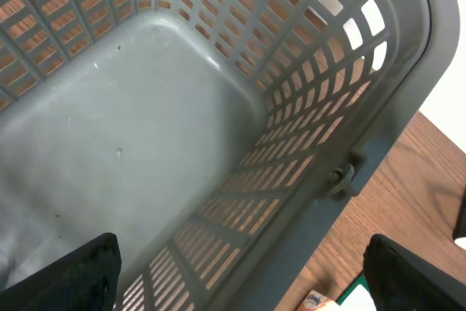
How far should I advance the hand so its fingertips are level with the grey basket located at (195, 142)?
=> 277 mm from the fingertips.
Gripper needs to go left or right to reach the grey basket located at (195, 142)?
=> Left, as far as I can tell.
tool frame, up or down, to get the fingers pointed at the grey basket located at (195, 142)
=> Go down.
